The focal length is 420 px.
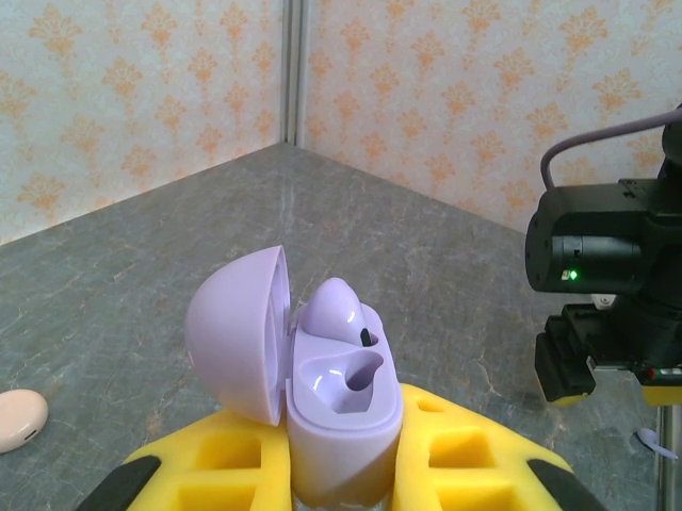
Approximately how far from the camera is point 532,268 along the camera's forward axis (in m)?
0.296

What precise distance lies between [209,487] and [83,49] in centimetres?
63.1

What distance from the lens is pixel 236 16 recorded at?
0.693 metres

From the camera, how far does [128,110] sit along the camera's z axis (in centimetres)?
60.6

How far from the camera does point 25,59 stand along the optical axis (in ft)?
1.580

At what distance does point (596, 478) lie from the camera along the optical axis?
344 millimetres

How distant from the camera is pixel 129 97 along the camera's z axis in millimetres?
600

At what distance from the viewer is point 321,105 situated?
2.781 feet

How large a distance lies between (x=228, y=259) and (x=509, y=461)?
1.630 feet

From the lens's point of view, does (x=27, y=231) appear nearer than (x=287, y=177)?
Yes

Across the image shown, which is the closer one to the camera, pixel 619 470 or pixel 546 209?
pixel 546 209

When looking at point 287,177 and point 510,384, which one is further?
point 287,177

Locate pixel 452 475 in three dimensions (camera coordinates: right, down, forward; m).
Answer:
(0.017, 0.032, 0.061)

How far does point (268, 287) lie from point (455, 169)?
0.722m

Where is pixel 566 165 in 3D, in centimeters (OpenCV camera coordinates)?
(35.4, -14.0, 63.8)

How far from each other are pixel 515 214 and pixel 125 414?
641 millimetres

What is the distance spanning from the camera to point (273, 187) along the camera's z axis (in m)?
0.703
